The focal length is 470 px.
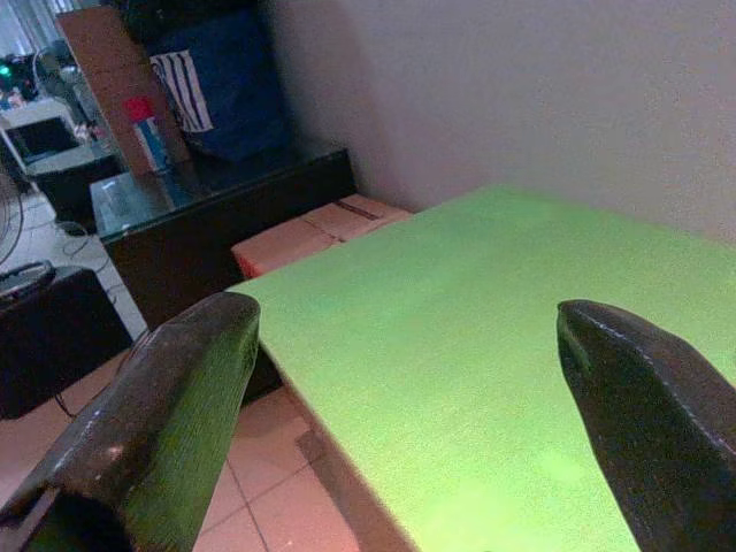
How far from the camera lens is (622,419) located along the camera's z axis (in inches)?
3.07

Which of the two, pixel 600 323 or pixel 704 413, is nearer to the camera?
pixel 704 413

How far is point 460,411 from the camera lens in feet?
1.157

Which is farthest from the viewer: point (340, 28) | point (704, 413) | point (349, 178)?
point (349, 178)

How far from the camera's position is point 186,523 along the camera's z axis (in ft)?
0.239

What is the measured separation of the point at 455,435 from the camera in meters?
0.335

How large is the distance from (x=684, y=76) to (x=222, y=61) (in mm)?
887

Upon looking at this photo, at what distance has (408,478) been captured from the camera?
1.021 feet

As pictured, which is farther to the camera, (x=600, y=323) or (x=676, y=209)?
(x=676, y=209)

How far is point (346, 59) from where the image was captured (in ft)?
2.890

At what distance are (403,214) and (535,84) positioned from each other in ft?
1.147

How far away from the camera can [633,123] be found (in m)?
0.515

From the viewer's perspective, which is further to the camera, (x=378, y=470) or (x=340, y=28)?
(x=340, y=28)

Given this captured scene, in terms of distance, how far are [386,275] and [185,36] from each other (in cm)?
78.1

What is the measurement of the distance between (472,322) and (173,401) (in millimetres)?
394

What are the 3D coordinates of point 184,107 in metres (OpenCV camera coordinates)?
(-0.438, -0.399, 1.052)

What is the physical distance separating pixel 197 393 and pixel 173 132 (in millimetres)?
1225

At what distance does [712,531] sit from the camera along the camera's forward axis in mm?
61

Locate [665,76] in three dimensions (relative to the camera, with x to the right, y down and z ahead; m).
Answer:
(0.292, -0.209, 0.469)

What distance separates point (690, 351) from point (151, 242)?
0.902 meters

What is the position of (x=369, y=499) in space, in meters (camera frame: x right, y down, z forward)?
(-0.005, 0.145, 0.311)

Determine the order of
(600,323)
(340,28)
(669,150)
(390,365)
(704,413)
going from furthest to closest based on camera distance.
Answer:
(340,28) > (669,150) > (390,365) > (600,323) > (704,413)

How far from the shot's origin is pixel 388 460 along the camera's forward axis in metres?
0.325
